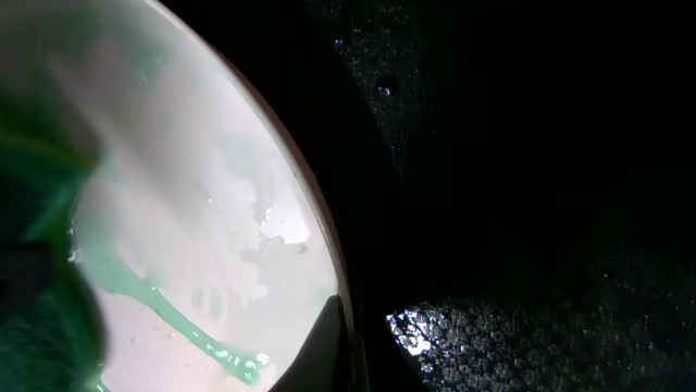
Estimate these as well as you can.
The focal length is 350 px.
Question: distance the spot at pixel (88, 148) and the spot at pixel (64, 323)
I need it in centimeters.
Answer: Around 6.2 cm.

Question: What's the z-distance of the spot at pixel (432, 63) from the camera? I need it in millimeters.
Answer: It's about 76 mm away.

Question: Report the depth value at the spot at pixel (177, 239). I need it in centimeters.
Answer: I'd estimate 11.1 cm.

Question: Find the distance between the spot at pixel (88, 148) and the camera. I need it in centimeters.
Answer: Roughly 11.2 cm from the viewpoint.

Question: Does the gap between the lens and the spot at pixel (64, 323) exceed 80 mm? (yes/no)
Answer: yes

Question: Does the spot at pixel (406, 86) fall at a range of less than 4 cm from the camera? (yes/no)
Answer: no

